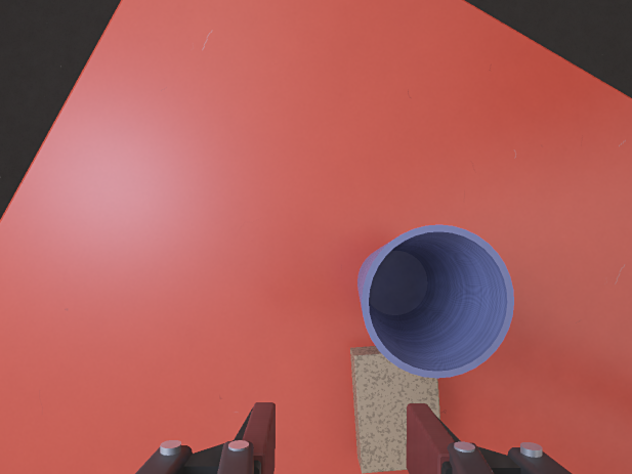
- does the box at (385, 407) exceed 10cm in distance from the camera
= Yes.
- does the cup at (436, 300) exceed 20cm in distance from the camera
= Yes.
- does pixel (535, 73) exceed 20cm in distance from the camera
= Yes.
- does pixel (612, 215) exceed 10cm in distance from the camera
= Yes.
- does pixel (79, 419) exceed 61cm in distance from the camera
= No.
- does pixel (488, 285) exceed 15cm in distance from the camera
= Yes.
